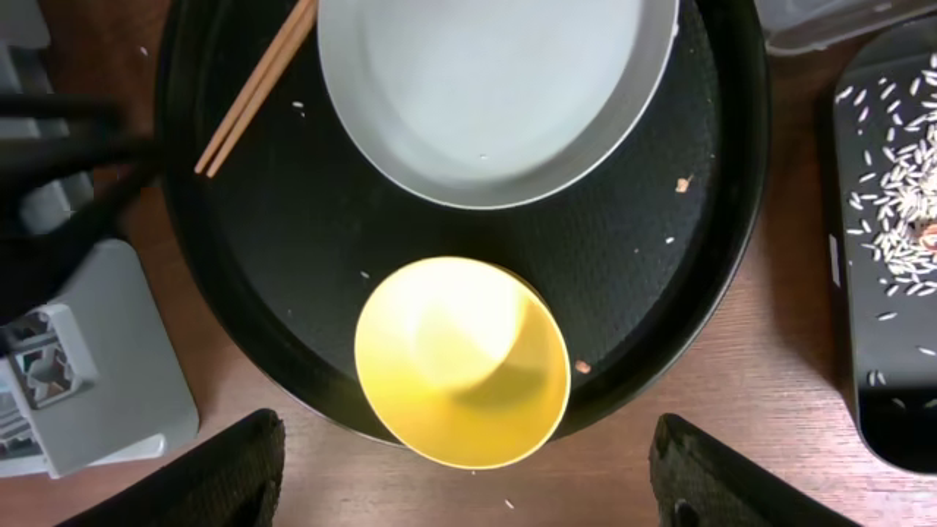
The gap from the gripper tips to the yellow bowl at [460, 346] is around 0.202 metres.
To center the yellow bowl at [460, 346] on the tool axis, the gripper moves 0.004 metres left and 0.099 metres down.
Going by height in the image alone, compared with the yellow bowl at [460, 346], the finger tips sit lower.
